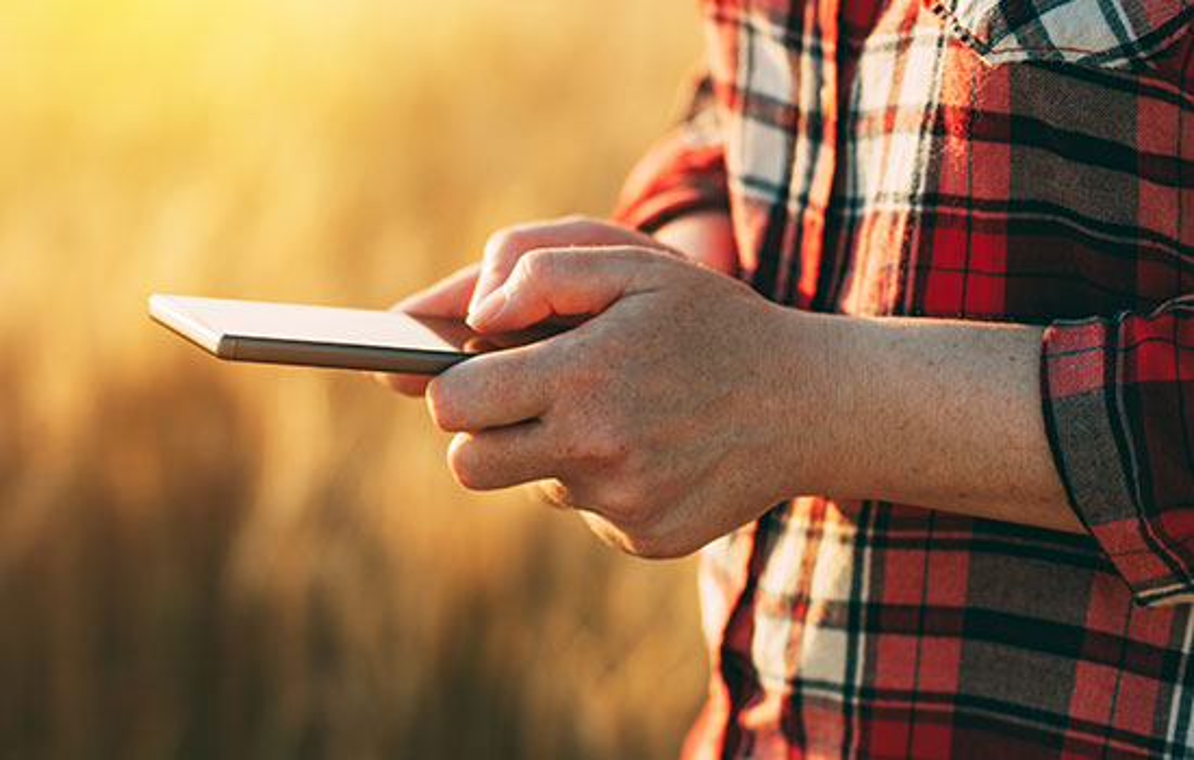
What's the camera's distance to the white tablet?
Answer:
The camera is 67.1 centimetres from the white tablet.
